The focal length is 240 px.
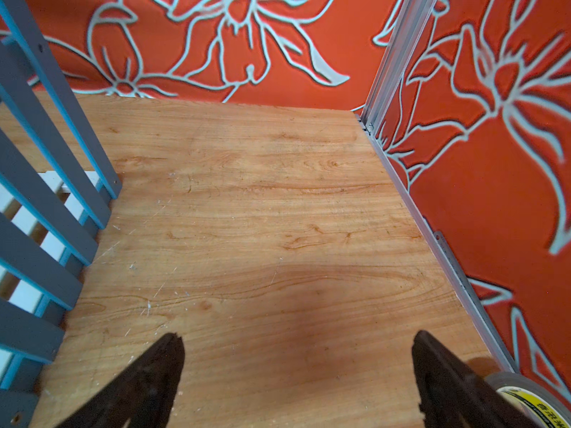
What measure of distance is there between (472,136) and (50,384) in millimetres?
473

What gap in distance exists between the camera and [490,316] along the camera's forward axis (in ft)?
0.951

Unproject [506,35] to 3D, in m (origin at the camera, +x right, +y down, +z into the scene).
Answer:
(0.249, -0.186, 0.253)

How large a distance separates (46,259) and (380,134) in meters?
0.529

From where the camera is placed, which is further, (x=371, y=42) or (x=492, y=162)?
(x=371, y=42)

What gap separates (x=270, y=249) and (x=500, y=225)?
0.272 meters

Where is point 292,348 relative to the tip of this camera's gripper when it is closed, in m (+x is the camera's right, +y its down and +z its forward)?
(0.002, 0.058, 0.111)

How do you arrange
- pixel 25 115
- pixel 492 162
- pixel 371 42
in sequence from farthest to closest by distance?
1. pixel 371 42
2. pixel 492 162
3. pixel 25 115

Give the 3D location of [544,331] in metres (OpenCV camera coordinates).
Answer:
(0.267, 0.113, 0.237)

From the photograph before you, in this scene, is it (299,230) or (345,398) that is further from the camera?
(299,230)

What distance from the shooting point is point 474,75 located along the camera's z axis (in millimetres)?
292

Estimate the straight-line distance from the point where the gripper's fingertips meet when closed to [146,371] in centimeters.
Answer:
5.1

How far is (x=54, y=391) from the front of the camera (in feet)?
0.572

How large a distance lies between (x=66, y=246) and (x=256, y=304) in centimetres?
16.3

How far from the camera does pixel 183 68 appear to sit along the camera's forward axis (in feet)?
1.341

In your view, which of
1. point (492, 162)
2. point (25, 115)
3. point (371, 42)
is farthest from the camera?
point (371, 42)

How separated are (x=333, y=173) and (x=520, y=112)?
217 millimetres

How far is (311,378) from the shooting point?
0.641 ft

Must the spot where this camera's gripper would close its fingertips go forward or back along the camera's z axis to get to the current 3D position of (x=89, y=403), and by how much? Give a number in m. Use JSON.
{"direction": "back", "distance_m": 0.031}

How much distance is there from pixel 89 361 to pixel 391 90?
54.4 cm

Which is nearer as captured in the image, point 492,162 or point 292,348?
point 292,348

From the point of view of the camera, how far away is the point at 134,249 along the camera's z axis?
9.57 inches

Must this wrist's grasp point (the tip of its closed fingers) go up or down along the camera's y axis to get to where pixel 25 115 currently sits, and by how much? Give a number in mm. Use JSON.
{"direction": "up", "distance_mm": 110}

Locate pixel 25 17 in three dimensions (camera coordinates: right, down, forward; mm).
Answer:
(-172, -122, 163)

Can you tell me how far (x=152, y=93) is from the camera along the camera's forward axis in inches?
17.01

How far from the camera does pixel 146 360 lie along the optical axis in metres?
0.080

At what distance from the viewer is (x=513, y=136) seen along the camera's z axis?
0.832ft
